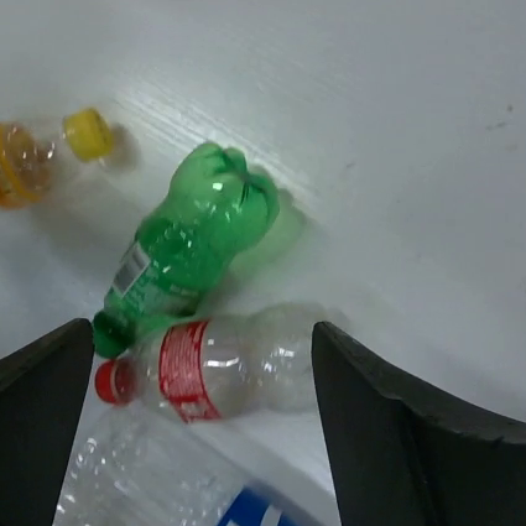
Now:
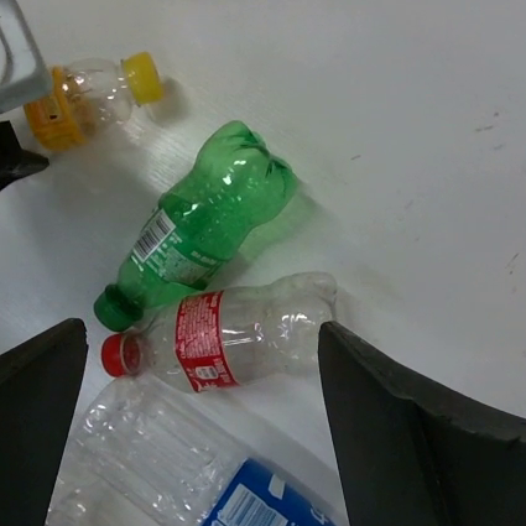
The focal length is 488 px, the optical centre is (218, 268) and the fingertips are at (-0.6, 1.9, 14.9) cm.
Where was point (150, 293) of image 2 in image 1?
[135, 325]
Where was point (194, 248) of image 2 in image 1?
[172, 281]
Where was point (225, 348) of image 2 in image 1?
[209, 386]
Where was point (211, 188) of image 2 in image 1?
[183, 220]
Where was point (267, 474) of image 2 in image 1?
[262, 507]
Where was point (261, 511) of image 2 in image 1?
out of view
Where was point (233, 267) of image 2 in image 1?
[222, 291]
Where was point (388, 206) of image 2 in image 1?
[386, 218]
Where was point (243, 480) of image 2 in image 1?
[234, 516]
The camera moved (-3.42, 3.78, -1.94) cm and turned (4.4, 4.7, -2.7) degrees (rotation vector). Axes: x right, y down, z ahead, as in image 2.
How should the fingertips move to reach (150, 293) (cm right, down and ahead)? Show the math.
Match in image 1: (135, 325)
Lens distortion: small
Without the rotation = (135, 325) rotated by (-4.4, -4.7, 2.7) degrees = (88, 360)
Disparity in y = 360 - 293 = 67 px
Pixels from centre = 360 - 268 = 92 px
Depth = (focal length * move down - pixels from centre * move ahead) / disparity = (488 * 3.78 - 92 * (-1.94)) / 67 = (1844.64 - (-178.48)) / 67 = 2023.12 / 67 = 30.2 cm
Right of the camera = (x - centre x) * depth / focal length = (150 - 218) * 30.2 / 488 = -4.2 cm
Down from the camera = (y - centre y) * depth / focal length = (293 - 268) * 30.2 / 488 = 1.5 cm
From the fingertips = (right, down, depth) - fingertips = (-4.2, 1.5, 30.2) - (-0.6, 1.9, 14.9) = (-3.6, -0.4, 15.3) cm
If I closed now, would that point be between the fingertips? no
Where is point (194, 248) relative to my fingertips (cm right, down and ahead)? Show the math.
Match in image 1: (172, 281)
Lens distortion: small
Without the rotation = (172, 281) rotated by (-4.4, -4.7, 2.7) degrees = (129, 316)
Disparity in y = 316 - 248 = 68 px
Pixels from centre = 316 - 268 = 48 px
Depth = (focal length * move down - pixels from centre * move ahead) / disparity = (488 * 3.78 - 48 * (-1.94)) / 68 = (1844.64 - (-93.12)) / 68 = 1937.76 / 68 = 28.5 cm
Right of the camera = (x - centre x) * depth / focal length = (194 - 218) * 28.5 / 488 = -1.4 cm
Down from the camera = (y - centre y) * depth / focal length = (248 - 268) * 28.5 / 488 = -1.2 cm
From the fingertips = (right, down, depth) - fingertips = (-1.4, -1.2, 28.5) - (-0.6, 1.9, 14.9) = (-0.8, -3.1, 13.6) cm
If I closed now, would that point be between the fingertips? no
